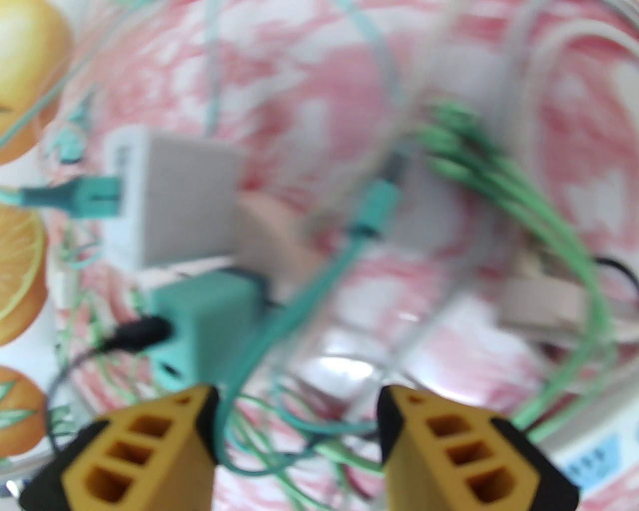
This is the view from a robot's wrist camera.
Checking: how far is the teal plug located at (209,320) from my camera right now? 10 centimetres
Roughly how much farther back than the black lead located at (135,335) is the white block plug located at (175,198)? 2 centimetres
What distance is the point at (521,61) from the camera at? 9 centimetres
